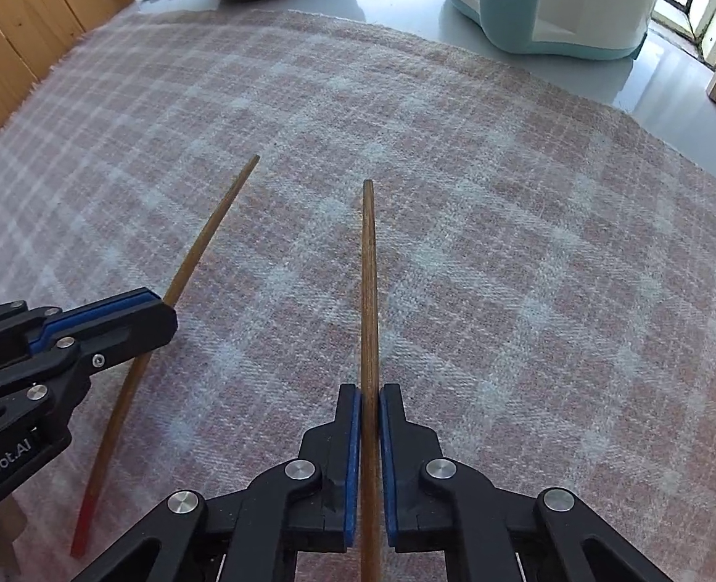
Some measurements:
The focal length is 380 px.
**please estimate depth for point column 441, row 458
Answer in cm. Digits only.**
8.3

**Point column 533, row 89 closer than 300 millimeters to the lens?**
yes

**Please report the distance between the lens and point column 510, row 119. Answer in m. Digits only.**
0.175

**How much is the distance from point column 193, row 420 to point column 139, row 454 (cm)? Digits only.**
3.5

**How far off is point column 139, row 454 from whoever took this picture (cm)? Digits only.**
13.6

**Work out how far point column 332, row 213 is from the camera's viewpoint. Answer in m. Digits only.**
0.165

